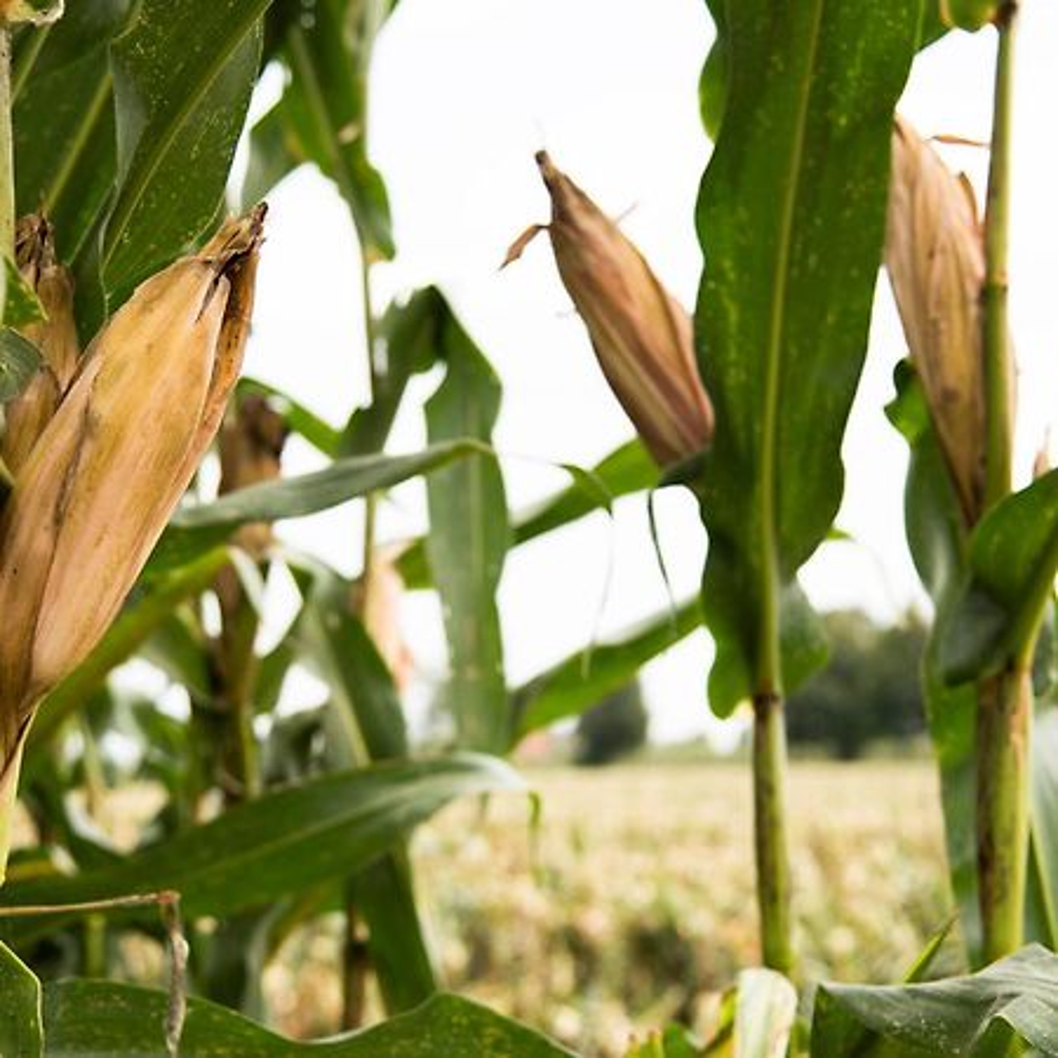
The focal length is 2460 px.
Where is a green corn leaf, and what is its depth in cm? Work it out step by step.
Position in the image: (469, 541)
Edge pixels: (450, 311), (478, 748)
Size in the image = √((478 − 450)² + (748 − 311)²) = 438 px
Actual size ≈ 33.8 cm
Distance from the camera = focal length × actual size / size in the image = 2460 × 33.8 / 438 = 189.8 cm
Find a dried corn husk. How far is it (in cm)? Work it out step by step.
Position in the image: (943, 304)
Edge pixels: (901, 121), (972, 520)
Size in the image = √((972 − 901)² + (520 − 121)²) = 405 px
Actual size ≈ 25.2 cm
Distance from the camera = focal length × actual size / size in the image = 2460 × 25.2 / 405 = 153.1 cm
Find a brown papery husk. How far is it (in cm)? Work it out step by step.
Position in the image: (628, 323)
Edge pixels: (541, 151), (694, 454)
Size in the image = √((694 − 541)² + (454 − 151)²) = 339 px
Actual size ≈ 21.0 cm
Distance from the camera = focal length × actual size / size in the image = 2460 × 21.0 / 339 = 152.4 cm
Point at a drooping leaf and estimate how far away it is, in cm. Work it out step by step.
Position in the image: (943, 584)
Edge pixels: (906, 363), (972, 955)
Size in the image = √((972 − 906)² + (955 − 363)²) = 596 px
Actual size ≈ 39.6 cm
Distance from the camera = focal length × actual size / size in the image = 2460 × 39.6 / 596 = 163.4 cm
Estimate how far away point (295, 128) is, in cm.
211.8
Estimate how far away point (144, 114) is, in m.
1.315
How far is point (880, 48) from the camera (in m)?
1.447
